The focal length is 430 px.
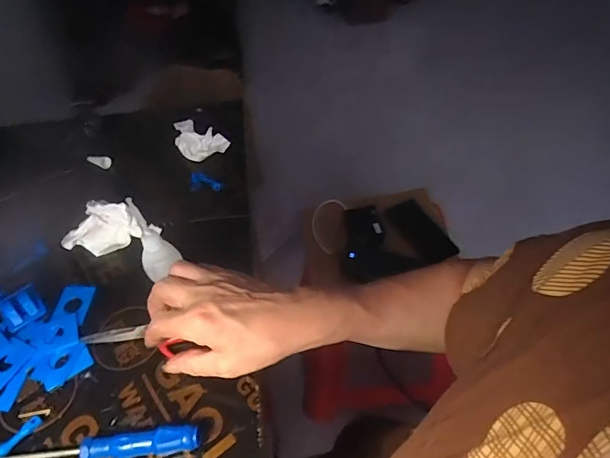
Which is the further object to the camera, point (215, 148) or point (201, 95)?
point (201, 95)

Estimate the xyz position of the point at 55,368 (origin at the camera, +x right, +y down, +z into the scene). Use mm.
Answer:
(-220, 123, 381)

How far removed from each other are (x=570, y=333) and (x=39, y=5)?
196.9 cm

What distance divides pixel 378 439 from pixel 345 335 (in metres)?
0.263

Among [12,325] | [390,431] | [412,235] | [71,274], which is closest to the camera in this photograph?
[12,325]

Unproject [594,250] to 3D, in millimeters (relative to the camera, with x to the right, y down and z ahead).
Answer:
(158, 12, 237)

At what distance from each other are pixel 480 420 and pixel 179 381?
0.244 meters

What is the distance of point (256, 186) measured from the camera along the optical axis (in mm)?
1481

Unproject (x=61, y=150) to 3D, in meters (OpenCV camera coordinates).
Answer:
(-0.313, -0.100, 0.556)

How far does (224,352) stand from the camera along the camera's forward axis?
329mm

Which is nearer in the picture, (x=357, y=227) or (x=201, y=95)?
(x=357, y=227)

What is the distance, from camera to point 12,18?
63.47 inches

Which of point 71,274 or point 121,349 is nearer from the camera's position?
point 121,349

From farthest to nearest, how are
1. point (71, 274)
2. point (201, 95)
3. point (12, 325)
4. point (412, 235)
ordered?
point (201, 95)
point (412, 235)
point (71, 274)
point (12, 325)

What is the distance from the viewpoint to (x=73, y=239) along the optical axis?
0.451 meters

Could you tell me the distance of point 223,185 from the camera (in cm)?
51.2

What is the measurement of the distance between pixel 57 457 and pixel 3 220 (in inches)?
11.68

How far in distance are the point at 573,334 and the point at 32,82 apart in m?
2.040

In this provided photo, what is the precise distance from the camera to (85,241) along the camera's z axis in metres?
0.464

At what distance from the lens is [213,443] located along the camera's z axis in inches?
13.26

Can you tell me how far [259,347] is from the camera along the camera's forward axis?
33.0 cm

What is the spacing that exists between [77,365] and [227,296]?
15.9 cm

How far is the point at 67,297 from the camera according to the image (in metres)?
0.430
